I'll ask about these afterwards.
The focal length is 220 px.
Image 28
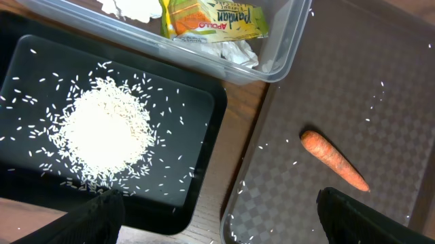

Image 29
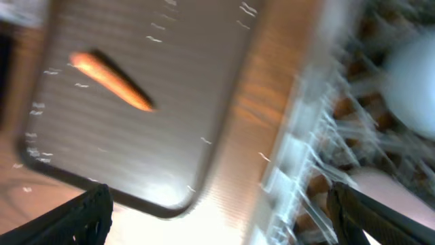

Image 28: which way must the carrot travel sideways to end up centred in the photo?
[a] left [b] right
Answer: [a]
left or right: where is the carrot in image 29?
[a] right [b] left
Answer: [b]
